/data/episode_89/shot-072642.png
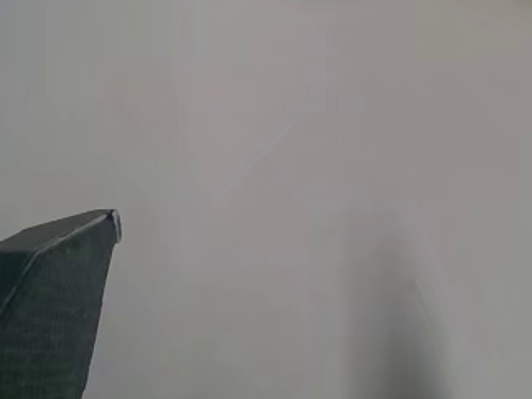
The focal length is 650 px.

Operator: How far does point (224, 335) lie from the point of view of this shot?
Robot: It's 14.0 cm away.
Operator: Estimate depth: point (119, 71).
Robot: It's 19.0 cm away.
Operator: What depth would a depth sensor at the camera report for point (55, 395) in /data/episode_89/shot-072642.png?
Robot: Estimated at 7.9 cm.
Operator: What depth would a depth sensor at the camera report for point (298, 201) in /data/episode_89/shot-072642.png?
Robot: Around 16.8 cm.
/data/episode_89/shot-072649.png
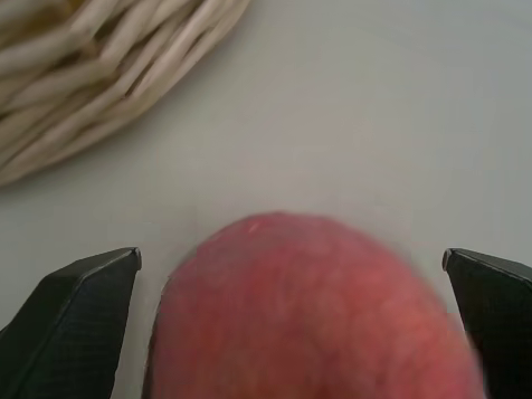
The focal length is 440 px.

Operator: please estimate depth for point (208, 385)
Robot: Its depth is about 6.4 cm.
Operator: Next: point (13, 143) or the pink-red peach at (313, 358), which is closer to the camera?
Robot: It's the pink-red peach at (313, 358).
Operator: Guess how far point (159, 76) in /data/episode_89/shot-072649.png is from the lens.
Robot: Approximately 11.1 cm.
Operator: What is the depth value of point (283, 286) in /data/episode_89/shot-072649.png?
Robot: 7.4 cm.
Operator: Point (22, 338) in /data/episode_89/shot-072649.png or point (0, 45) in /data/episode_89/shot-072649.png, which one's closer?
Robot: It's point (22, 338) in /data/episode_89/shot-072649.png.
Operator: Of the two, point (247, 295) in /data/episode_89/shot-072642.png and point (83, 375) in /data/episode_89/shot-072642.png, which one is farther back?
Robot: I think point (247, 295) in /data/episode_89/shot-072642.png.
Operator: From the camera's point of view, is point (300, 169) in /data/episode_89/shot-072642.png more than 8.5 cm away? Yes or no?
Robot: yes
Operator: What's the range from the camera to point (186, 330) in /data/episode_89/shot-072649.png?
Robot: 7.1 cm, roughly.
